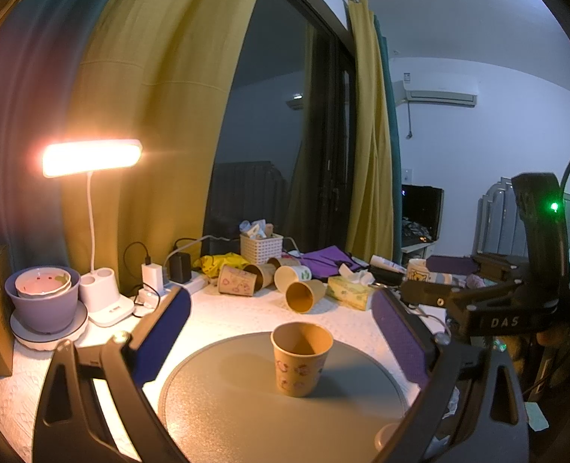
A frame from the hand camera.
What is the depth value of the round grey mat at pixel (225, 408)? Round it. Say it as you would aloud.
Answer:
twenty-one centimetres
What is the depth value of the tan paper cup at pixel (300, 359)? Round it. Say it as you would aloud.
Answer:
twenty-two centimetres
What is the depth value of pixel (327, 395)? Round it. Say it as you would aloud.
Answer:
twenty-five centimetres
